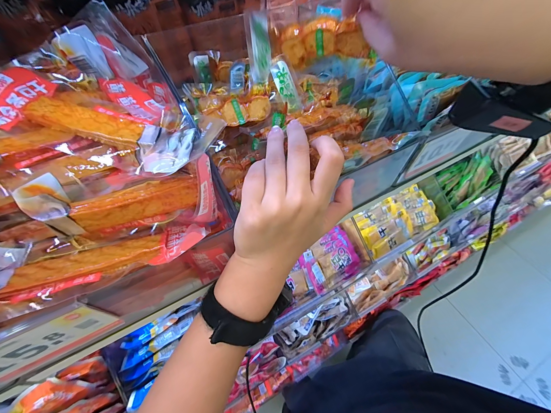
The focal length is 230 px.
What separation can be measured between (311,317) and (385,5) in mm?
600

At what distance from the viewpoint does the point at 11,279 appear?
0.150 meters

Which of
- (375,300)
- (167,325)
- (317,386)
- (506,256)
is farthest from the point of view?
(506,256)

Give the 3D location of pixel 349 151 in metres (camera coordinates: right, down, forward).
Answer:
(0.069, -0.052, 0.220)

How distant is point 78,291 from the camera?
15.7 centimetres

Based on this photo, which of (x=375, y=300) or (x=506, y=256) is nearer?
(x=375, y=300)

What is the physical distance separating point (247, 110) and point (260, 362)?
548 millimetres

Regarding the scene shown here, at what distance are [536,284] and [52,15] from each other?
2.275 metres

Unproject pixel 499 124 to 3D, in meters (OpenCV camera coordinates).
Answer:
(0.177, -0.064, 0.185)

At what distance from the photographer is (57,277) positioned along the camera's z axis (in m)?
0.153

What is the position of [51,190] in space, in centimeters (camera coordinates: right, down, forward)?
(-15.1, -1.1, 15.8)

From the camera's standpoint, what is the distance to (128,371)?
1.071 ft

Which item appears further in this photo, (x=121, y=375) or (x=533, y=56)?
(x=121, y=375)

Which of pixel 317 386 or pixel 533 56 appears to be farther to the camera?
pixel 317 386

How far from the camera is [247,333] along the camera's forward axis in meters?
0.203

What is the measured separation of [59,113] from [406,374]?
0.464 meters

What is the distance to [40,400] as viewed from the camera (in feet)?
0.881

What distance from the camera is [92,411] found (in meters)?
0.298

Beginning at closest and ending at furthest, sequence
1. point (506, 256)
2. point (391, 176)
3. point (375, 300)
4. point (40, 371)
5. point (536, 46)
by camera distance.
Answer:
point (536, 46)
point (40, 371)
point (391, 176)
point (375, 300)
point (506, 256)

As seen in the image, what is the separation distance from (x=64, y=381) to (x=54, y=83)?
1.089ft

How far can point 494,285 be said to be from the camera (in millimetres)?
1543

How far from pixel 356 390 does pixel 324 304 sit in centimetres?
27.4

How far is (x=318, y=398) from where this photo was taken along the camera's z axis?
0.385m
